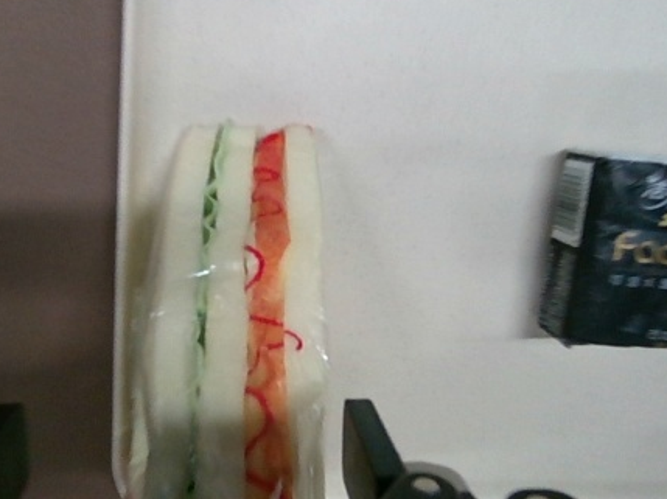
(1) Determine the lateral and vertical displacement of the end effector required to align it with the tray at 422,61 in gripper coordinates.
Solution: It's 71 mm to the right and 96 mm up in the gripper's frame.
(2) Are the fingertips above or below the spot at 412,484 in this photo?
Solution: In the photo, the fingertips are above the spot at 412,484.
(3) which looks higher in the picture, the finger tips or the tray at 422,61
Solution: The tray at 422,61 is higher in the picture.
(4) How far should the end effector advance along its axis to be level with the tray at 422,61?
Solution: Approximately 83 mm.
